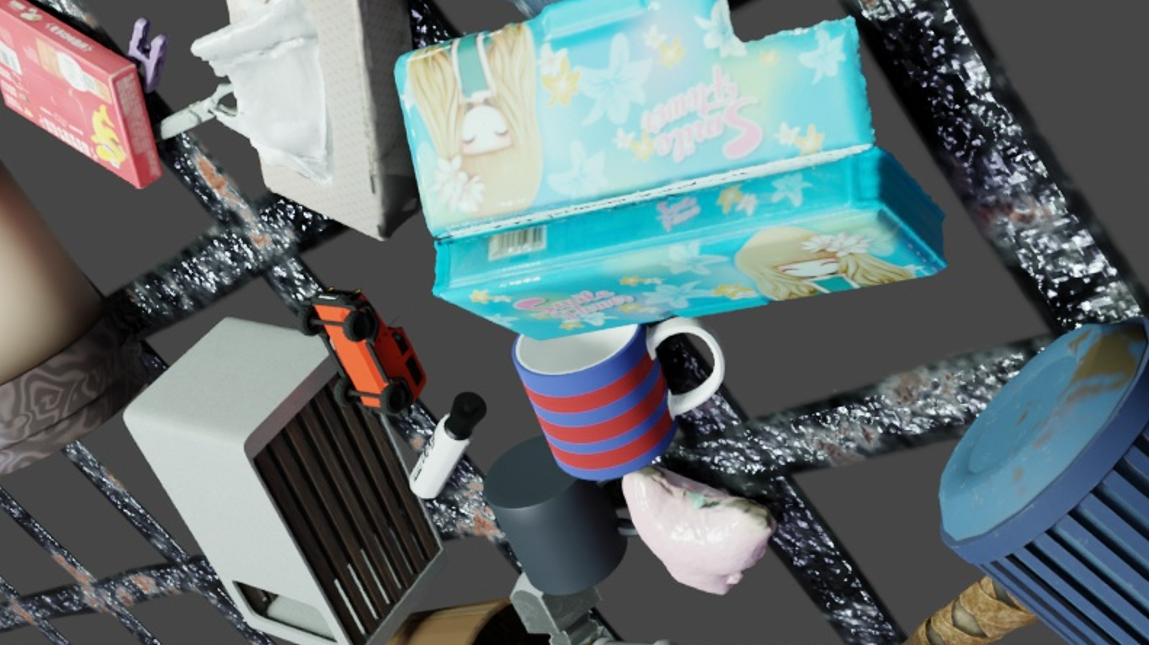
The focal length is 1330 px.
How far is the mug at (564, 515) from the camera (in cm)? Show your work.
Opposite edges: (518, 444), (596, 585)
Physical span across the line of sight ≈ 10.4 cm
Apparent span = √((596 − 518)² + (585 − 444)²) = 161 px
Depth = focal length × physical span / apparent span = 1330 × 10.4 / 161 = 85.9 cm
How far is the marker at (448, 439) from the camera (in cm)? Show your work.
Opposite edges: (475, 392), (418, 498)
Physical span across the line of sight ≈ 8.2 cm
Apparent span = √((475 − 418)² + (498 − 392)²) = 120 px
Depth = focal length × physical span / apparent span = 1330 × 8.2 / 120 = 90.9 cm
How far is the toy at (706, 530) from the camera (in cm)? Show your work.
Opposite edges: (621, 482), (771, 537)
Physical span across the line of sight ≈ 9.8 cm
Apparent span = √((771 − 621)² + (537 − 482)²) = 160 px
Depth = focal length × physical span / apparent span = 1330 × 9.8 / 160 = 81.5 cm
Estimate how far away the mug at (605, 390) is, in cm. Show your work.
Opposite edges: (513, 365), (724, 365)
Physical span across the line of sight ≈ 11.8 cm
Apparent span = 724 − 513 = 211 px
Depth = focal length × physical span / apparent span = 1330 × 11.8 / 211 = 74.4 cm
